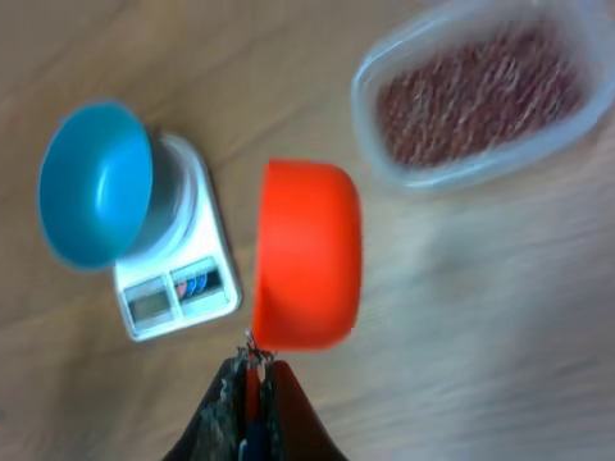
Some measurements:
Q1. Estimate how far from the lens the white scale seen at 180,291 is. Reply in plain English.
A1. In this image, the depth of the white scale seen at 180,291 is roughly 0.441 m.

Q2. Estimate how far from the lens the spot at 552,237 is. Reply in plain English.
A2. In this image, the depth of the spot at 552,237 is roughly 0.333 m.

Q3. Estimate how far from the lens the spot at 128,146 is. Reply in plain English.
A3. In this image, the depth of the spot at 128,146 is roughly 0.453 m.

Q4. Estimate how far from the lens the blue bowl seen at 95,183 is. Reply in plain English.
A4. In this image, the depth of the blue bowl seen at 95,183 is roughly 0.463 m.

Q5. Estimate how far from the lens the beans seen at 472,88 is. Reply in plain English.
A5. In this image, the depth of the beans seen at 472,88 is roughly 0.329 m.

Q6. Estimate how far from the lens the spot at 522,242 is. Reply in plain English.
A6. In this image, the depth of the spot at 522,242 is roughly 0.341 m.

